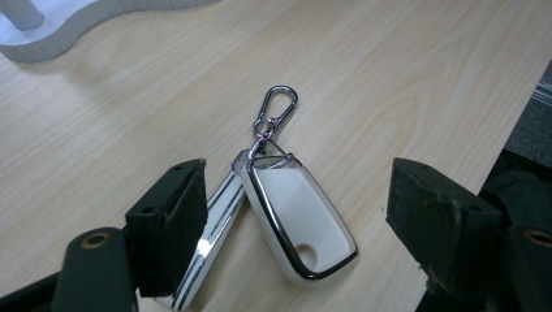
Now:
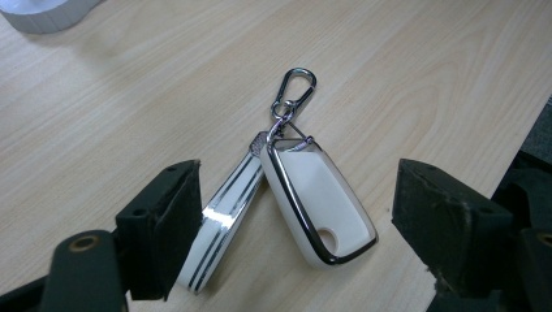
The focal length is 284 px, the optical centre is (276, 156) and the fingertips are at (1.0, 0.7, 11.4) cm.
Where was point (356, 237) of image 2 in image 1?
[336, 251]
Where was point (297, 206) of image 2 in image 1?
[276, 223]
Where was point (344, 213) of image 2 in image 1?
[324, 228]
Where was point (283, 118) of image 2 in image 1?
[263, 136]
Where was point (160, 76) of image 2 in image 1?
[147, 98]
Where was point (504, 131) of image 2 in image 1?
[483, 139]
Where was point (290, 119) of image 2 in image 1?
[271, 137]
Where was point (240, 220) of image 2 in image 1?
[223, 238]
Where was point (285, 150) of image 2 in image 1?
[268, 167]
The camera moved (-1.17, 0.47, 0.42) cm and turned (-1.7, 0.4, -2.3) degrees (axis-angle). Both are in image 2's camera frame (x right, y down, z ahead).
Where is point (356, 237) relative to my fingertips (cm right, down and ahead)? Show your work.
Same point in image 1: (336, 251)
Lens distortion: small
Corrected for the turn = (336, 251) rotated by (1.7, -0.4, 2.3) degrees = (330, 244)
Parallax in x = 330 − 356 = -26 px
Pixels from centre = 330 − 276 = 54 px
Depth = (focal length × move right − pixels from centre × move ahead) ÷ parallax = (284 × (-1.17) − 54 × 0.42) ÷ (-26) = (-332.28 − 22.68) ÷ (-26) = -354.96 ÷ (-26) = 13.7 cm
Right of the camera = (x − centre x) × depth ÷ focal length = (356 − 276) × 13.7 ÷ 284 = 3.9 cm
Down from the camera = (y − centre y) × depth ÷ focal length = (237 − 156) × 13.7 ÷ 284 = 3.9 cm
Offset = (right, down, depth) − fingertips = (3.9, 3.9, 13.7) − (1.0, 0.7, 11.4) = (2.9, 3.2, 2.3) cm
Is that point where the fingertips would close? no
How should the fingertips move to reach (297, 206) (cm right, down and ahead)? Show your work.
Same point in image 1: (276, 223)
Lens distortion: small
Corrected for the turn = (276, 223) rotated by (1.7, -0.4, 2.3) degrees = (272, 214)
Parallax in x = 272 − 297 = -25 px
Pixels from centre = 272 − 276 = -4 px
Depth = (focal length × move right − pixels from centre × move ahead) ÷ parallax = (284 × (-1.17) − (-4) × 0.42) ÷ (-25) = (-332.28 − (-1.68)) ÷ (-25) = -330.6 ÷ (-25) = 13.2 cm
Right of the camera = (x − centre x) × depth ÷ focal length = (297 − 276) × 13.2 ÷ 284 = 1.0 cm
Down from the camera = (y − centre y) × depth ÷ focal length = (206 − 156) × 13.2 ÷ 284 = 2.3 cm
Offset = (right, down, depth) − fingertips = (1.0, 2.3, 13.2) − (1.0, 0.7, 11.4) = (0.0, 1.6, 1.8) cm
Is that point where the fingertips would close? no
